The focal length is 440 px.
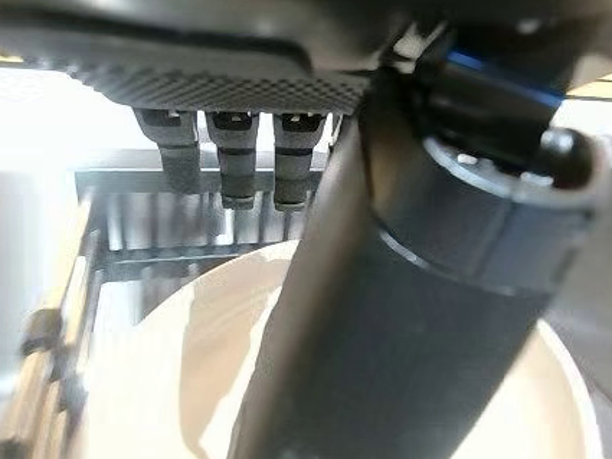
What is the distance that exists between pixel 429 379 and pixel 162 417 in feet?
0.522

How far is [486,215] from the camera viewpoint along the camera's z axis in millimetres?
50

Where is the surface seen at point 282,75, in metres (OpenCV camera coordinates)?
(-0.003, -0.022, 0.062)

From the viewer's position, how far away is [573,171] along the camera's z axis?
5.4 centimetres

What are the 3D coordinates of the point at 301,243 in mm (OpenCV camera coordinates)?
(-1, 2, 69)

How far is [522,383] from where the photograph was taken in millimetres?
174

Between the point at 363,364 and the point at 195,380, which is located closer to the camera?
the point at 363,364

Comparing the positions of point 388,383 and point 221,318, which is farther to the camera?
point 221,318

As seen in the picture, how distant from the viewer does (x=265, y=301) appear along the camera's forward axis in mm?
218

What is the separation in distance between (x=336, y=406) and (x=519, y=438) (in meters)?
0.142

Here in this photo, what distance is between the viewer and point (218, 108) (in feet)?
0.269

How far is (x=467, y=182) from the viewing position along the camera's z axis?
0.160 feet

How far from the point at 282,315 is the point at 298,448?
0.022 meters

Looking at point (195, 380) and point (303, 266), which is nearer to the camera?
point (303, 266)

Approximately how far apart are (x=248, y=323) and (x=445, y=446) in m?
0.156

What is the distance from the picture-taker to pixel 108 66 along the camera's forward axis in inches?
2.45

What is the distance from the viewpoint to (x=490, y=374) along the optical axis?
61mm

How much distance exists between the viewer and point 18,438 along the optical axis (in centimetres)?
11.7

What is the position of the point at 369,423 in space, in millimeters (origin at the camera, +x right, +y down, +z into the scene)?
(10, 29, 66)

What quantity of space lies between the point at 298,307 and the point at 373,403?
0.058 ft

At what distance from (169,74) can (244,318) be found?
164 millimetres
